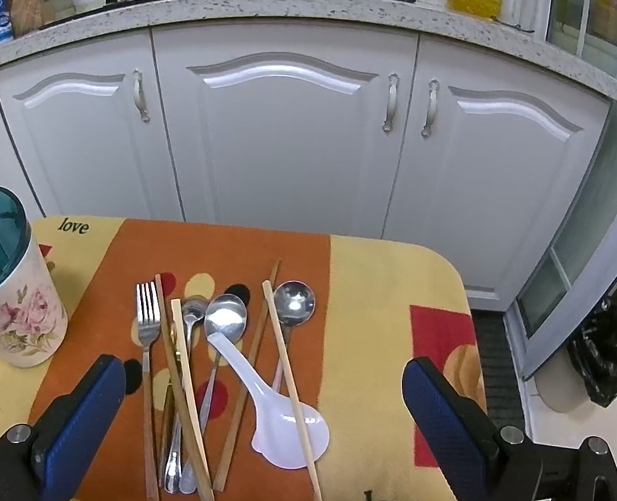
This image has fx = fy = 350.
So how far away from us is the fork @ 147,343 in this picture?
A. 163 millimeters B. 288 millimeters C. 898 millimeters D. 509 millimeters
B
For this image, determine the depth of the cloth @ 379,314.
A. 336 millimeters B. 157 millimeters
A
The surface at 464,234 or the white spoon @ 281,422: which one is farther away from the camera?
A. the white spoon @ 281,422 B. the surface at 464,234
B
